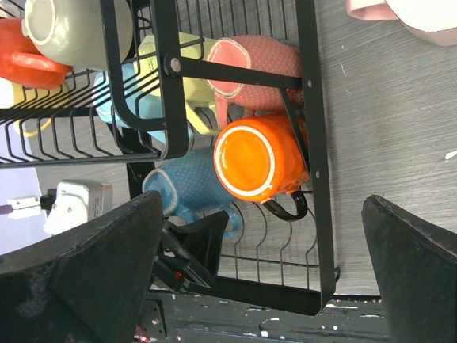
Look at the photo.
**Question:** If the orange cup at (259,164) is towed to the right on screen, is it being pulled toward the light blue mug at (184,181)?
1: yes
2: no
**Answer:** 2

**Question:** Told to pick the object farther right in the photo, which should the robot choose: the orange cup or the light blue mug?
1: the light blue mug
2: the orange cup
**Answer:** 2

